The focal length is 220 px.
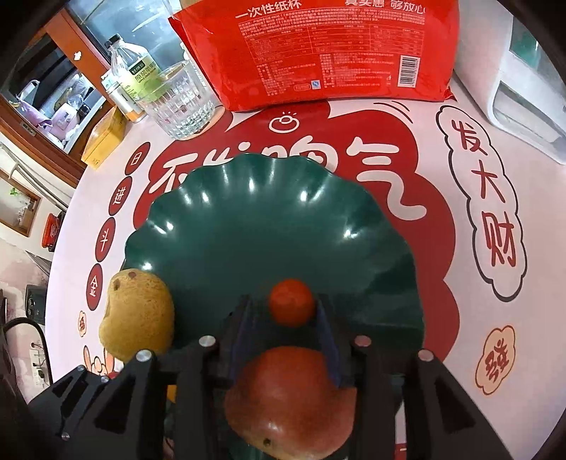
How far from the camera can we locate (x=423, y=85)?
0.151 metres

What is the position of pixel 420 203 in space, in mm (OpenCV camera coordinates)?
(106, -31, 142)

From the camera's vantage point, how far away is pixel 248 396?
79 millimetres

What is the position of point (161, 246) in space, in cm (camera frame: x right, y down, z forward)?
(-10.8, 0.2, 16.9)

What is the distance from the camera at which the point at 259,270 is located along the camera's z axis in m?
0.146

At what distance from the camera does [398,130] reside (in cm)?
16.8

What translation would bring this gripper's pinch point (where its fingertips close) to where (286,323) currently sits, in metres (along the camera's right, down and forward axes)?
(0.000, 0.009, -0.013)

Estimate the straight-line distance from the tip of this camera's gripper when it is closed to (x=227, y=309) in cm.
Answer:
4.4

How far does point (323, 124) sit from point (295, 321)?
0.598ft

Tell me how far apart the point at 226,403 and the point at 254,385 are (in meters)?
0.021

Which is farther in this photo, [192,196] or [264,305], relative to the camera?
[192,196]

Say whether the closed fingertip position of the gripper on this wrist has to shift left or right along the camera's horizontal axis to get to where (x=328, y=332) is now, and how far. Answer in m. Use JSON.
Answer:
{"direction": "right", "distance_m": 0.019}

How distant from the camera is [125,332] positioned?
0.101 m

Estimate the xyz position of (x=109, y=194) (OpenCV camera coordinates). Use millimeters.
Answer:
(-282, -79, 258)

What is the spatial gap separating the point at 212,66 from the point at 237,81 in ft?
0.109

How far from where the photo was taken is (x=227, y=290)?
0.148 metres

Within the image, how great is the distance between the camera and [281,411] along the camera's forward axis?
0.228 feet

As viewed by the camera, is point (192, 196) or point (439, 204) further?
point (192, 196)

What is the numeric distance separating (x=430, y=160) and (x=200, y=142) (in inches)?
9.85

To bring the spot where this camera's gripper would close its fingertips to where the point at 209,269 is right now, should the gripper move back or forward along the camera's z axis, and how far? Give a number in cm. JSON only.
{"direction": "forward", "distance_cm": 2.8}

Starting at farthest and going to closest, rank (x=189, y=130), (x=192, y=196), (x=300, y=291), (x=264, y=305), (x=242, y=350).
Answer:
(x=189, y=130), (x=192, y=196), (x=264, y=305), (x=300, y=291), (x=242, y=350)

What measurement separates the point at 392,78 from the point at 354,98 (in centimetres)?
5.3

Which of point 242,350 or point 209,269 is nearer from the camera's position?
point 242,350

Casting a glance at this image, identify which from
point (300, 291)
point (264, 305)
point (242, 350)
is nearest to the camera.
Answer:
point (242, 350)

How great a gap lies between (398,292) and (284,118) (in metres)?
0.201

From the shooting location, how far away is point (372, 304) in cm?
11.4

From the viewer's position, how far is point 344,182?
13.4cm
